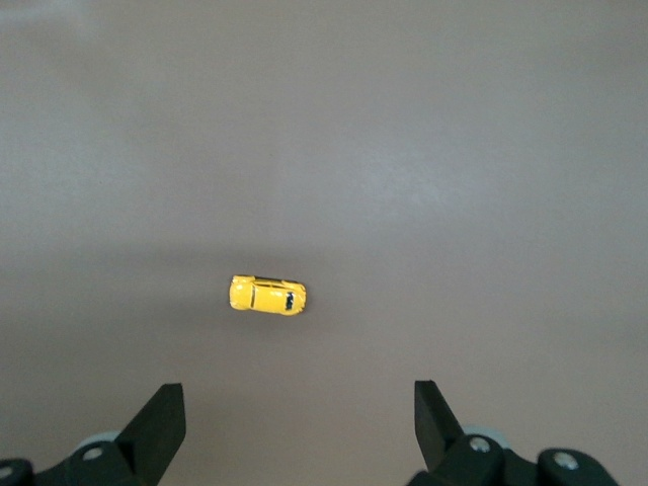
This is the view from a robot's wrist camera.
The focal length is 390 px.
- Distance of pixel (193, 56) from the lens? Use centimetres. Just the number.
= 54.0
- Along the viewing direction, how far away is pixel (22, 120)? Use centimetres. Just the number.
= 55.4
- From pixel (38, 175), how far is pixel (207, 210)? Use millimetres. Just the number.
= 250
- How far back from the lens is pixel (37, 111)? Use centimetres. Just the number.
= 55.2
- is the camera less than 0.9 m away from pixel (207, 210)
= yes
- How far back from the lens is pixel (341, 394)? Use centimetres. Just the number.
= 56.9
